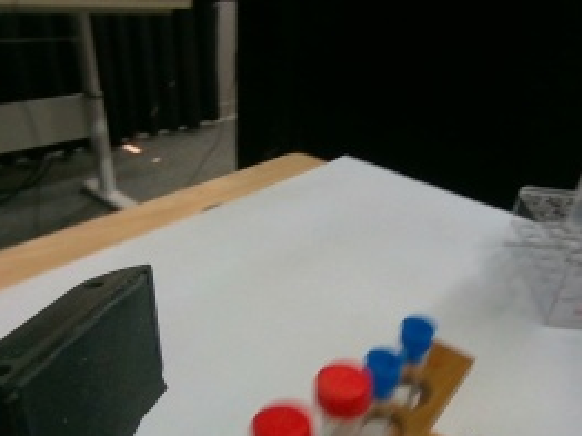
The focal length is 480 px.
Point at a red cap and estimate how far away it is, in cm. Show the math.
Location: (343, 381)
Edges: (316, 390), (372, 390)
Apparent span = 372 - 316 = 56 px
Actual span ≈ 2.0 cm
Distance from the camera = focal length * actual span / apparent span = 480 * 2.0 / 56 = 17.1 cm
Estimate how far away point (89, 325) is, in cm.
6.9
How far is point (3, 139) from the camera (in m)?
1.539
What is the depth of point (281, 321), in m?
0.412
